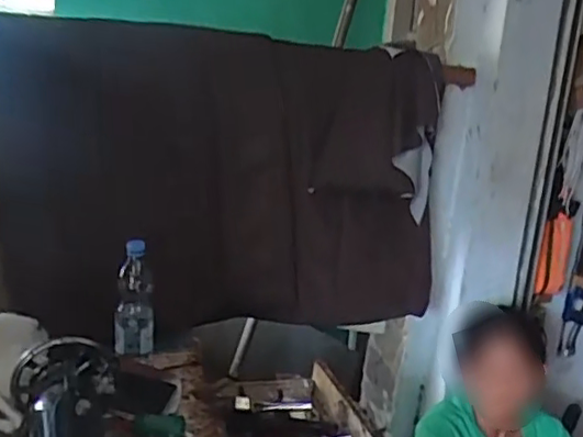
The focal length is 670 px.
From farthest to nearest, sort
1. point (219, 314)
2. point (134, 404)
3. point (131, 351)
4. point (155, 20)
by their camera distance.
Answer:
point (219, 314), point (155, 20), point (131, 351), point (134, 404)

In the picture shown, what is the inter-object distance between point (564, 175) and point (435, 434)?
741 millimetres

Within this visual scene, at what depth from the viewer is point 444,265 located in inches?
60.36

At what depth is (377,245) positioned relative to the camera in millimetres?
1532

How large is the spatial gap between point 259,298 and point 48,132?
2.000 ft

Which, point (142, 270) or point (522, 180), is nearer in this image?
point (142, 270)

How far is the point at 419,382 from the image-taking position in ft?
5.471

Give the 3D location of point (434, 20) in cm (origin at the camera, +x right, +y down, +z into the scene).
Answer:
(35.4, -49.1, 165.0)

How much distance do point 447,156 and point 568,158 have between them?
0.376 metres

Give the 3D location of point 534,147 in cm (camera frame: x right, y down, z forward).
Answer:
(57.9, -16.9, 158.2)

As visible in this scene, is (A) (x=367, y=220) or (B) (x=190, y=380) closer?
(B) (x=190, y=380)

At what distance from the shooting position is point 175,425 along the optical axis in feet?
3.287

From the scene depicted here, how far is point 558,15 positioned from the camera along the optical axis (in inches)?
60.46

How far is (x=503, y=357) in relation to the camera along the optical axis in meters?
1.430

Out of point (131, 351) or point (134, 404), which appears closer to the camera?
point (134, 404)

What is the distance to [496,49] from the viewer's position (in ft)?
5.039

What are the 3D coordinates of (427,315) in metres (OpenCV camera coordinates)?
(0.312, 0.223, 1.527)

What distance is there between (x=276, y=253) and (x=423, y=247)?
0.354 meters

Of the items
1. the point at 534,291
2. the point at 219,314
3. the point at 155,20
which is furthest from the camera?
the point at 534,291

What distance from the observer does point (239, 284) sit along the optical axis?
1.552m

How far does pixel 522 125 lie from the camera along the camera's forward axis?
1567 mm

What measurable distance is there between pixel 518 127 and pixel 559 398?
785mm

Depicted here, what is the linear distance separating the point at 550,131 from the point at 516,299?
418mm
